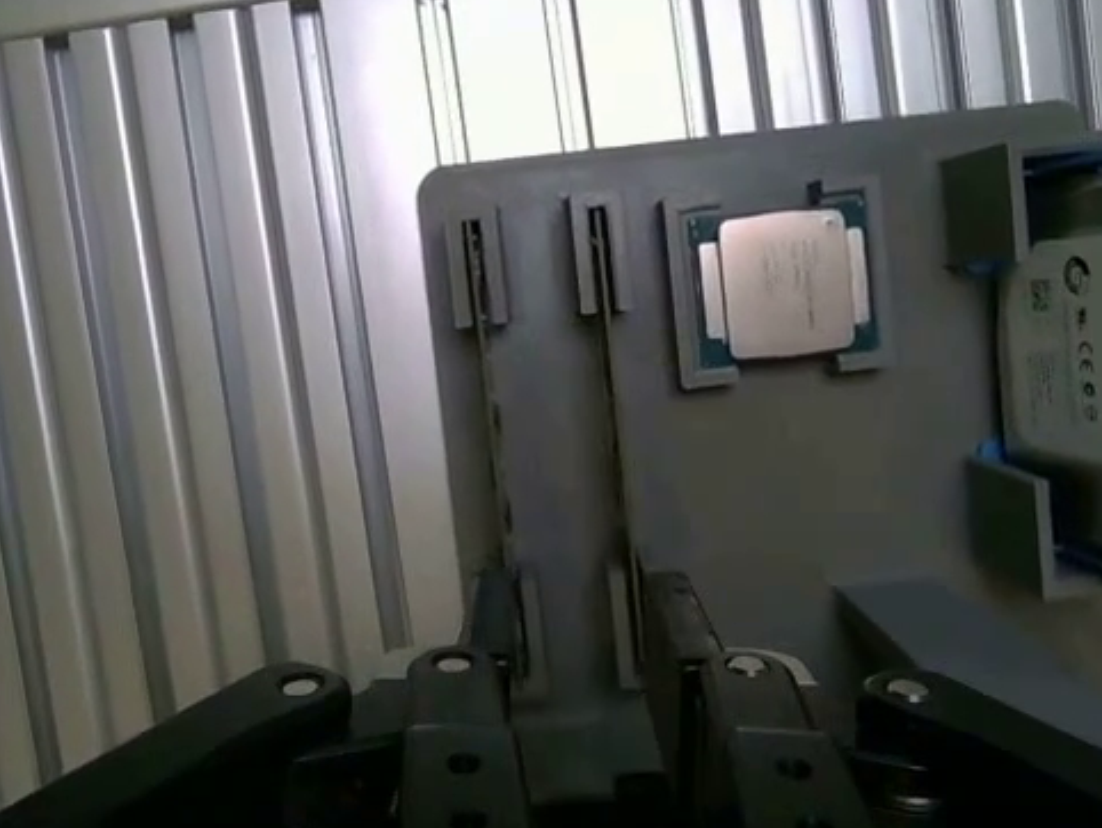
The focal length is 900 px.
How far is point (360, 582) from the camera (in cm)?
28.9
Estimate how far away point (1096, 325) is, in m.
0.227
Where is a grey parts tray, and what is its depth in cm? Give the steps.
Position in the image: (794, 479)
Opposite edges: (448, 442), (993, 404)
Span in pixels = √((993 − 448)² + (442 − 404)²) = 546 px
Physical span ≈ 17.1 cm
Depth = focal length × physical span ÷ span in pixels = 900 × 17.1 ÷ 546 = 28.2 cm
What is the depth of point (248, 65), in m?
0.285
